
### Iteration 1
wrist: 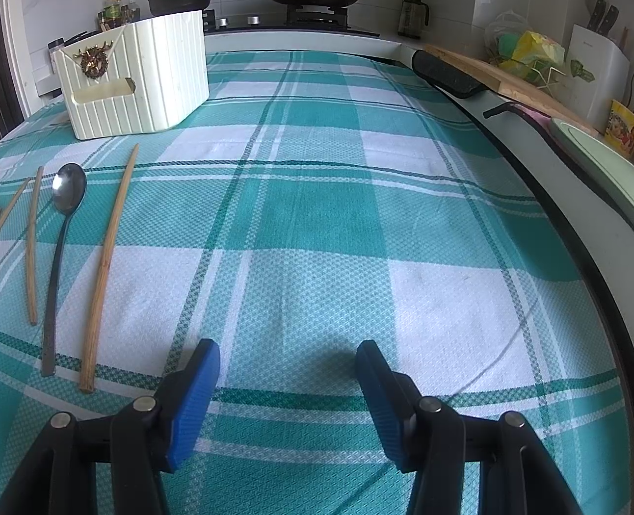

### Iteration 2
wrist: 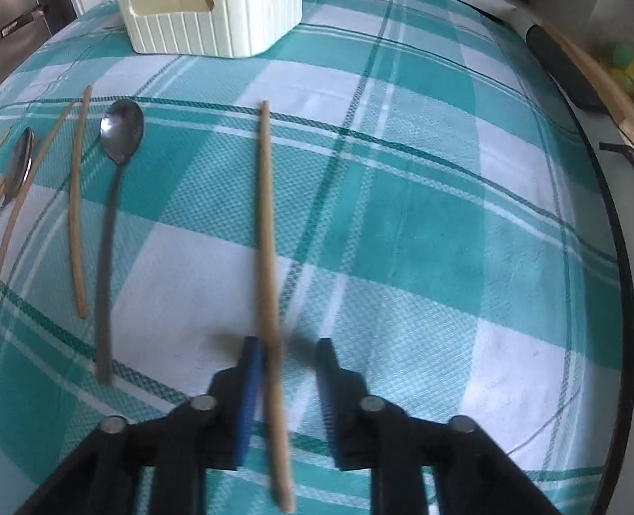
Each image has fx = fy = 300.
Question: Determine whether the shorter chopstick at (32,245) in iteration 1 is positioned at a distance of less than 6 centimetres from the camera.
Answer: Nope.

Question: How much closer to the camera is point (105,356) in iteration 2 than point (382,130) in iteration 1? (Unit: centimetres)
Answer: 16.9 centimetres.

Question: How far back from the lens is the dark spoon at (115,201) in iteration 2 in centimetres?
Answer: 14.7 centimetres.

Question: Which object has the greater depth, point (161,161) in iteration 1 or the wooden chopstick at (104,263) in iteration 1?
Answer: Point (161,161) in iteration 1.

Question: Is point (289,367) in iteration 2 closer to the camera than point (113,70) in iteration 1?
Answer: Yep.

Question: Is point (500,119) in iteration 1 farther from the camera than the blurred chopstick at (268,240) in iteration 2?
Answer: Yep.

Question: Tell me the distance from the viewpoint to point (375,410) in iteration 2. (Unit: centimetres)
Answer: 7.6 centimetres.

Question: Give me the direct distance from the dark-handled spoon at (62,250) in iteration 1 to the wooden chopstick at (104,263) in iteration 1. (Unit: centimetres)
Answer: 4.7 centimetres.

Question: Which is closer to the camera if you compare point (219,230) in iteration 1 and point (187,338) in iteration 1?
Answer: Point (187,338) in iteration 1.

